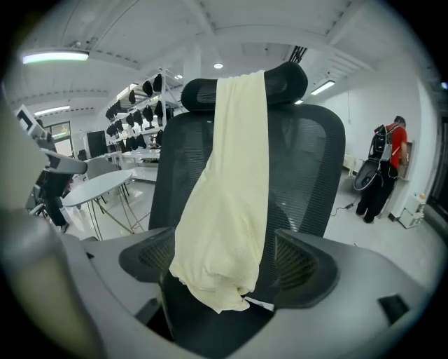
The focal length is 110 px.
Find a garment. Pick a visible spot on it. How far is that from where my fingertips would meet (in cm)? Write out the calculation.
Where the fingertips would meet: pixel (216, 227), depth ~ 10.7 cm
Garment: pixel (221, 227), depth ~ 17.6 cm
Forward = object depth - fingertip depth = 17.6 - 10.7 = 6.9 cm
Right of the fingertips ~ 0.4 cm
Down from the fingertips ~ 3.5 cm
Total distance = sqrt(forward**2 + right**2 + down**2) = sqrt(6.9**2 + 0.4**2 + 3.5**2) = 7.7 cm
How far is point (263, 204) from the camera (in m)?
0.178
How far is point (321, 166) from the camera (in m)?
0.167
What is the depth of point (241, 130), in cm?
20.2
